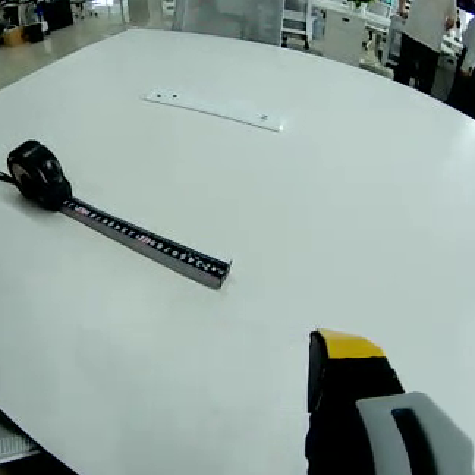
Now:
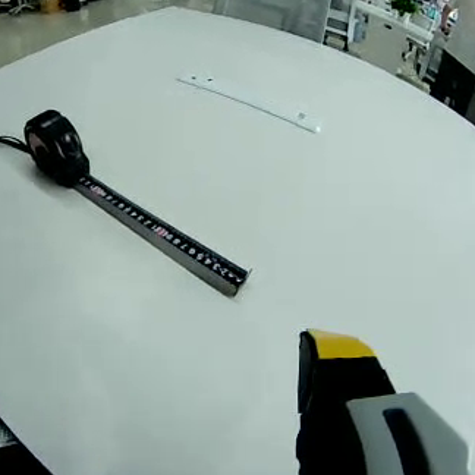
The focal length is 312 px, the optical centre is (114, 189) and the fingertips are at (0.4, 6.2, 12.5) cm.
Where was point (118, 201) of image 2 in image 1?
[101, 217]
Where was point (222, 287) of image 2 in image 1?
[207, 281]
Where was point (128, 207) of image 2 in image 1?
[111, 221]
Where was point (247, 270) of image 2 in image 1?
[227, 262]
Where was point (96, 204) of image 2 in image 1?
[81, 223]
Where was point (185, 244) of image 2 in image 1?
[168, 247]
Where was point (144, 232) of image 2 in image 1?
[129, 242]
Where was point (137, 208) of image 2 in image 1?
[119, 222]
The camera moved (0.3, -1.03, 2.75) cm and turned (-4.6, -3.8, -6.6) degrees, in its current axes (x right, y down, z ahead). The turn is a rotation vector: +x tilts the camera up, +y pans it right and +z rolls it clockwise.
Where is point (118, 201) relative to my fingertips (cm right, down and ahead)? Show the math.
Match in image 1: (101, 217)
Lens distortion: too large to triangulate
Depth by eye ≈ 36.1 cm
Right of the camera = (x - centre x) * depth / focal length = (118 - 114) * 36.1 / 312 = 0.5 cm
Down from the camera = (y - centre y) * depth / focal length = (201 - 189) * 36.1 / 312 = 1.4 cm
Offset = (right, down, depth) - fingertips = (0.5, 1.4, 36.1) - (0.4, 6.2, 12.5) = (0.1, -4.8, 23.6) cm
Would closing now pinch that exact spot? no
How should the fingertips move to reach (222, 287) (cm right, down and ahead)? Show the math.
Match in image 1: (207, 281)
Lens distortion: large, but it mostly cancels out here
With the camera's turn undone = (207, 281) rotated by (4.6, 3.8, 6.6) degrees = (218, 267)
Disparity in y = 267 - 287 = -20 px
Pixels from centre = 267 - 189 = 78 px
Depth = (focal length * move down - pixels from centre * move ahead) / disparity = (312 * (-1.03) - 78 * 2.75) / (-20) = (-321.36 - 214.5) / (-20) = -535.86 / (-20) = 26.8 cm
Right of the camera ≈ 10.0 cm
Down from the camera ≈ 9.1 cm
Offset = (right, down, depth) - fingertips = (10.0, 9.1, 26.8) - (0.4, 6.2, 12.5) = (9.6, 2.9, 14.3) cm
Would closing now pinch that exact spot? no
